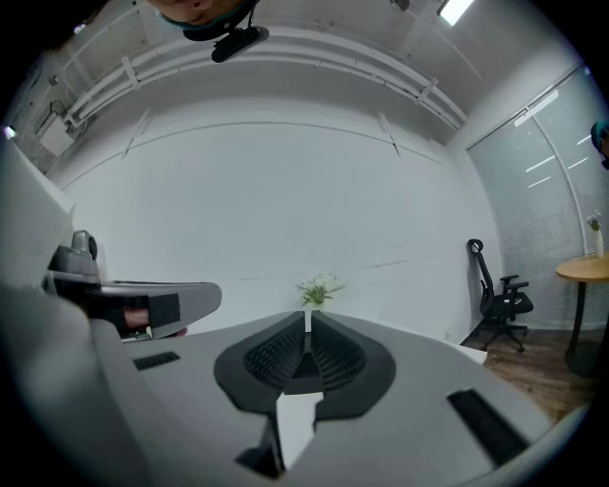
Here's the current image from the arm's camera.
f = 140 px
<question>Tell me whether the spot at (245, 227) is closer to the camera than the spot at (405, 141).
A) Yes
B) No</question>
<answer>A</answer>
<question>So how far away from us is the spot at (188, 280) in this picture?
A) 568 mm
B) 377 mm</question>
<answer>A</answer>
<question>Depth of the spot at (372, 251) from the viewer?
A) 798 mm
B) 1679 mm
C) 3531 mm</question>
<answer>A</answer>
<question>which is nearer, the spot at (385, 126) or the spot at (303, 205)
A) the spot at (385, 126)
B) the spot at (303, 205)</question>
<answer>B</answer>
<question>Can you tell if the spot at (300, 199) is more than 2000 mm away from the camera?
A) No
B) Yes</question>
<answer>A</answer>
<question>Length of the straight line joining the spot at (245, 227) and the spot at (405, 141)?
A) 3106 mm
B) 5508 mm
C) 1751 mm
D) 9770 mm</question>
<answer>C</answer>
